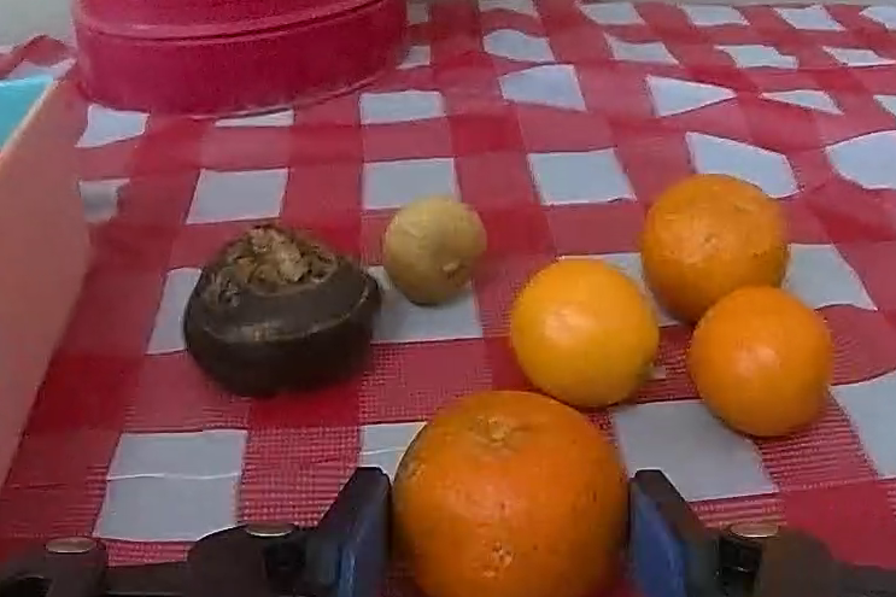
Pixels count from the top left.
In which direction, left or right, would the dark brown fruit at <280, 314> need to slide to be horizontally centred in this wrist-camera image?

Right.

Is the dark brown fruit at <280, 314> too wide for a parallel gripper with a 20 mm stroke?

Yep.

